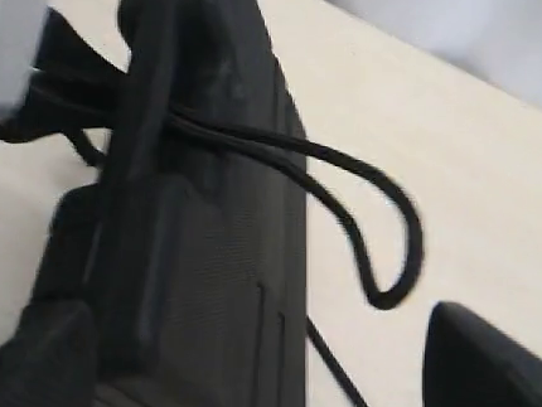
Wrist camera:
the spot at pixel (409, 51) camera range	0.689m
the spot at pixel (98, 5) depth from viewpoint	0.600m
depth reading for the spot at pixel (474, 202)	0.576m
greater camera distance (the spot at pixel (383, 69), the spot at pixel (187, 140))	the spot at pixel (383, 69)
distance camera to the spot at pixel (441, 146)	0.609m
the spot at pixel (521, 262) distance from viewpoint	0.548m
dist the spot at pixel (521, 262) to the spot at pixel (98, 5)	0.456m
